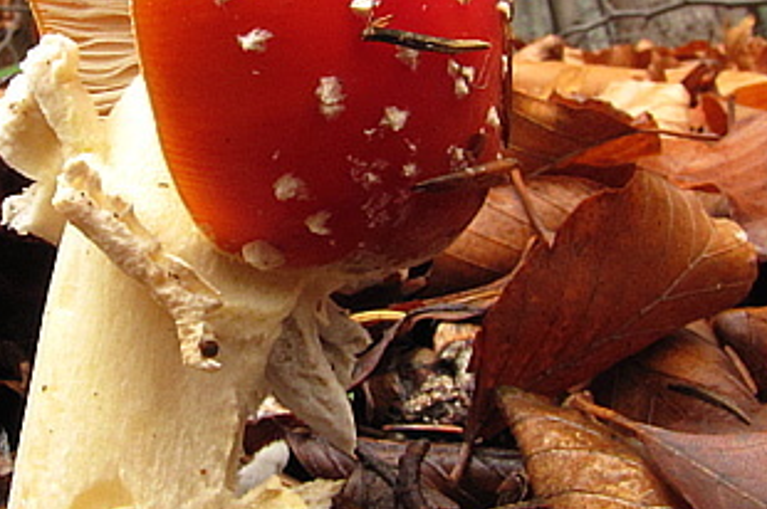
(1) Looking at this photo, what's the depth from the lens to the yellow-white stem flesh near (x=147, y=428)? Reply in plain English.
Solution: 0.199 meters.
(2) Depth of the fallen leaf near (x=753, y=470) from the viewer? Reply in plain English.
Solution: I'd estimate 0.193 meters.
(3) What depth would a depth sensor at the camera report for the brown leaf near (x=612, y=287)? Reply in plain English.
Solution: Looks like 0.227 meters.
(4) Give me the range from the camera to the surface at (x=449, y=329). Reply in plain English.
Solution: 0.277 meters.
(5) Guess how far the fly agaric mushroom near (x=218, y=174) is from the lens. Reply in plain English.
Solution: The fly agaric mushroom near (x=218, y=174) sits about 0.178 meters away.
